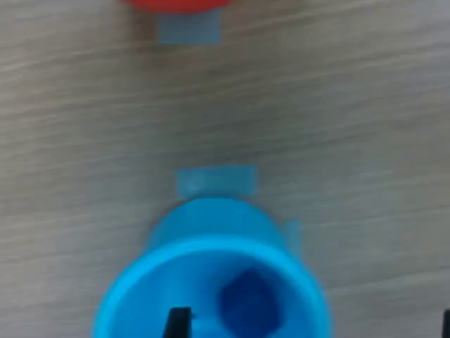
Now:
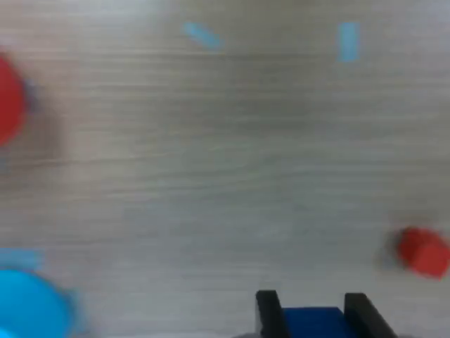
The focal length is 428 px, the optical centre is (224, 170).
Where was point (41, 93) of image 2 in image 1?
out of view
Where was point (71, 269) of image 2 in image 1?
[300, 186]
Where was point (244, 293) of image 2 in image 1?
out of view
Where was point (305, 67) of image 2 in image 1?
out of view
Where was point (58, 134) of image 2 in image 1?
out of view
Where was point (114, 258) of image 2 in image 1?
[361, 163]
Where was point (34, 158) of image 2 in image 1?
[262, 17]
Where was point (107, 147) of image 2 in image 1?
out of view
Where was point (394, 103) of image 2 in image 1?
out of view
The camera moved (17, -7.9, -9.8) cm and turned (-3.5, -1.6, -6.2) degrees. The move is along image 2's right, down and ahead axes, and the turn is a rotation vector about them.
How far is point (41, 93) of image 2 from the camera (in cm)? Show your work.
Match in image 1: out of view, so can't triangulate
Estimated depth ≈ 29.3 cm
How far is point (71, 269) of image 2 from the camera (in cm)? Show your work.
Match in image 1: (300, 186)
Lens distortion: small
With the camera's turn undone = (300, 186) rotated by (3.5, 1.6, 6.2) degrees = (312, 169)
Disparity in x = 312 - 71 = 241 px
Pixels from centre = 312 - 224 = 88 px
Depth = (focal length · move right - pixels from centre · move ahead) / disparity = (428 · 17 - 88 · (-9.8)) / 241 = (7276 - (-862.4)) / 241 = 8138.4 / 241 = 33.8 cm
